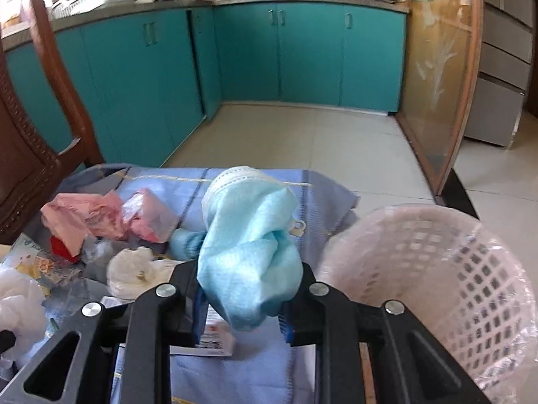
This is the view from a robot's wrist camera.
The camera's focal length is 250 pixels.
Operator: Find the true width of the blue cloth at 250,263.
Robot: Around 3.3 cm.
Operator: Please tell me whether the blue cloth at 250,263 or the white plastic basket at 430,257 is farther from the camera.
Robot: The white plastic basket.
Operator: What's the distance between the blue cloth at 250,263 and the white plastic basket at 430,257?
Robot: Around 31.0 cm.
